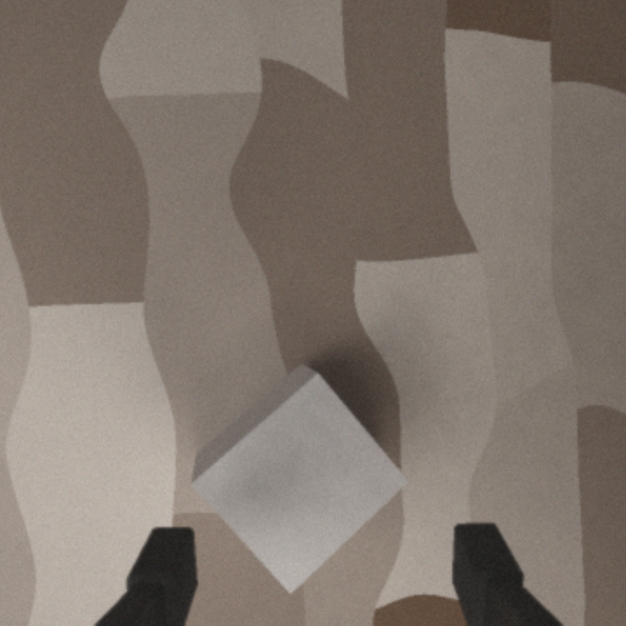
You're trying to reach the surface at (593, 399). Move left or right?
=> Right.
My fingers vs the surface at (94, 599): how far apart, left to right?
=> 7.8 cm left.
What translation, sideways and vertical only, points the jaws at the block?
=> 0.8 cm left, 0.6 cm up.
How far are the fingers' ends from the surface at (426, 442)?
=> 7.9 cm.
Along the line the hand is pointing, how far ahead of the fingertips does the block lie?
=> 2.7 cm.
